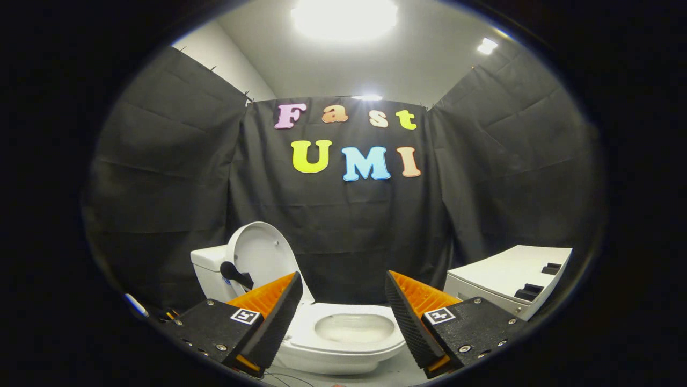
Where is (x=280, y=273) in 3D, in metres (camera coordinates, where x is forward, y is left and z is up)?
(0.562, 0.254, -0.309)

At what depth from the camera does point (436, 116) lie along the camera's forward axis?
1320 mm

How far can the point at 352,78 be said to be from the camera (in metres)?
2.274

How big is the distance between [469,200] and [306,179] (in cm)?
116.7

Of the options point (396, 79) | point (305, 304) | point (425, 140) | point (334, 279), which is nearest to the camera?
point (305, 304)

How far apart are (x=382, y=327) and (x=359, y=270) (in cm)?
70.9

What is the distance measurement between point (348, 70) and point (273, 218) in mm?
2832

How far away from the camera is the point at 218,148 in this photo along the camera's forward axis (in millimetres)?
961

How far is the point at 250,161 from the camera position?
114.1 centimetres

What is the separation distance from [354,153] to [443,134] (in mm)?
801

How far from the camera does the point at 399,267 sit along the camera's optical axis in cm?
120.3

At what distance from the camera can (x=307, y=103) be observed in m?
1.376

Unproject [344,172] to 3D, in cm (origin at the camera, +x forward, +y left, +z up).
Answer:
(126.8, 4.0, 23.7)

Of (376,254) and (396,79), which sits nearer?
(376,254)

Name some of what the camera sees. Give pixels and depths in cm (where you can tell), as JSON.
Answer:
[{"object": "white toilet", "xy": [344, 349]}, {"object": "white tank", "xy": [209, 271], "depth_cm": 30.5}]

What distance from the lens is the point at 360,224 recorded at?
3.975ft

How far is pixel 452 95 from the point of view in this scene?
3.464 feet

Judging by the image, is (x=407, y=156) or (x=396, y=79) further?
(x=396, y=79)
